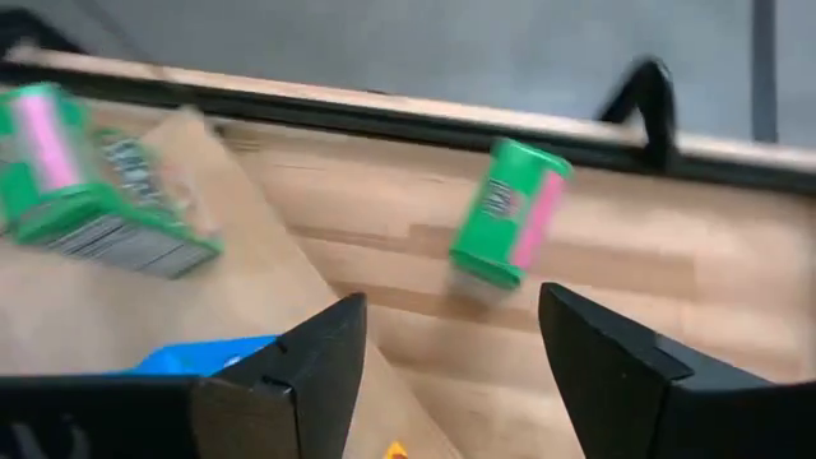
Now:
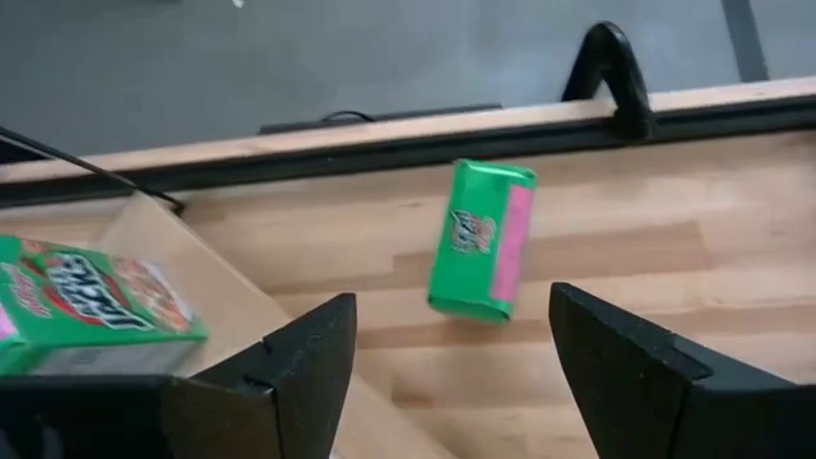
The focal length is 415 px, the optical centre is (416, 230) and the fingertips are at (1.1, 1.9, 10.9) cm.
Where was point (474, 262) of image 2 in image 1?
[501, 226]
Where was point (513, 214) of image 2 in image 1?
[544, 195]
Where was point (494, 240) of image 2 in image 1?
[521, 212]
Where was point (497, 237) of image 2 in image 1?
[525, 211]
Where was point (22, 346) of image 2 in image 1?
[85, 196]
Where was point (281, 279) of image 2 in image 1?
[302, 220]
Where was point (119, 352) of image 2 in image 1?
[150, 235]
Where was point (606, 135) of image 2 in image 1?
[631, 160]
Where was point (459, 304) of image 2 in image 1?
[478, 261]
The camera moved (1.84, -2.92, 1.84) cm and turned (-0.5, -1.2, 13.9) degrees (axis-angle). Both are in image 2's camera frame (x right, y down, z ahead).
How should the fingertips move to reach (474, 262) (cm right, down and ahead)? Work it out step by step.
In image 1: (501, 226)
Lens distortion: small
Without the rotation = (501, 226) rotated by (0.5, 1.2, -13.9) degrees = (506, 201)
Disparity in y = 201 − 262 = -61 px
Pixels from centre = 201 − 230 = -29 px
Depth = (focal length × move down − pixels from centre × move ahead) ÷ disparity = (415 × (-2.92) − (-29) × 1.84) ÷ (-61) = (-1211.8 − (-53.36)) ÷ (-61) = -1158.44 ÷ (-61) = 19.0 cm
Right of the camera = (x − centre x) × depth ÷ focal length = (474 − 416) × 19.0 ÷ 415 = 2.7 cm
Down from the camera = (y − centre y) × depth ÷ focal length = (262 − 230) × 19.0 ÷ 415 = 1.5 cm
From the fingertips = (right, down, depth) − fingertips = (2.7, 1.5, 19.0) − (1.1, 1.9, 10.9) = (1.6, -0.4, 8.1) cm
Would closing now pinch that exact spot? no
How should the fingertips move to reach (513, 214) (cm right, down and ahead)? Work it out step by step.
In image 1: (544, 195)
Lens distortion: small
Without the rotation = (544, 195) rotated by (0.5, 1.2, -13.9) degrees = (541, 160)
Disparity in y = 160 − 214 = -54 px
Pixels from centre = 160 − 230 = -70 px
Depth = (focal length × move down − pixels from centre × move ahead) ÷ disparity = (415 × (-2.92) − (-70) × 1.84) ÷ (-54) = (-1211.8 − (-128.8)) ÷ (-54) = -1083 ÷ (-54) = 20.1 cm
Right of the camera = (x − centre x) × depth ÷ focal length = (513 − 416) × 20.1 ÷ 415 = 4.7 cm
Down from the camera = (y − centre y) × depth ÷ focal length = (214 − 230) × 20.1 ÷ 415 = -0.8 cm
From the fingertips = (right, down, depth) − fingertips = (4.7, -0.8, 20.1) − (1.1, 1.9, 10.9) = (3.6, -2.7, 9.2) cm
Would closing now pinch that exact spot? no
